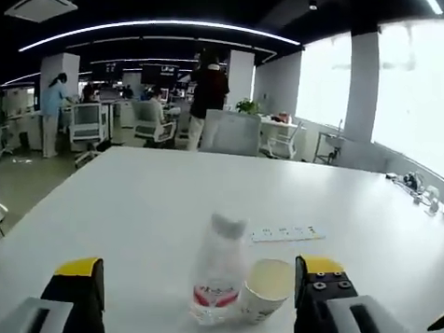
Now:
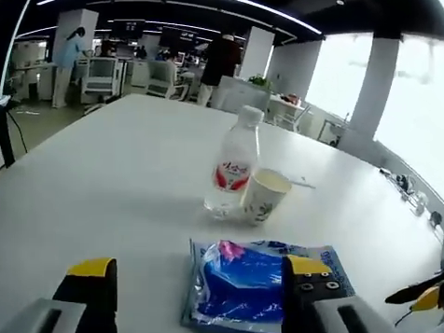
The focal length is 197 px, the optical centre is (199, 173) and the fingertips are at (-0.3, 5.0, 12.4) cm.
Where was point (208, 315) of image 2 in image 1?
out of view
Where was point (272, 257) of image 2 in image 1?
out of view
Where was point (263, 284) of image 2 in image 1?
out of view
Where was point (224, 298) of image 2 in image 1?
out of view
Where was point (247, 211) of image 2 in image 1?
[244, 312]
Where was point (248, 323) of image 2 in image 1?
out of view
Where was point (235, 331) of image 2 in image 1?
out of view
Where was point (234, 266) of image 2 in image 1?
out of view
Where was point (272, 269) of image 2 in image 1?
out of view
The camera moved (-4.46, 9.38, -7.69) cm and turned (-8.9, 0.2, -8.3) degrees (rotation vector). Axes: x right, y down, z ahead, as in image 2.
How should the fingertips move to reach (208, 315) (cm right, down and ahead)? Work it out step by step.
Match in image 1: out of view, so can't triangulate
Depth by eye ≈ 15.5 cm
Right of the camera ≈ 0.8 cm
Down from the camera ≈ 13.8 cm
From the fingertips = (right, down, depth) - fingertips = (0.8, 13.8, 15.5) - (-0.3, 5.0, 12.4) = (1.1, 8.8, 3.1) cm
Between the fingers? no
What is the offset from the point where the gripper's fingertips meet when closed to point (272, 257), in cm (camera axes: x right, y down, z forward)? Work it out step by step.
Match in image 1: out of view, so can't triangulate
Depth by eye ≈ 22.3 cm
Right of the camera ≈ 9.3 cm
Down from the camera ≈ 10.8 cm
From the fingertips = (right, down, depth) - fingertips = (9.3, 10.8, 22.3) - (-0.3, 5.0, 12.4) = (9.6, 5.8, 9.9) cm
Between the fingers? no
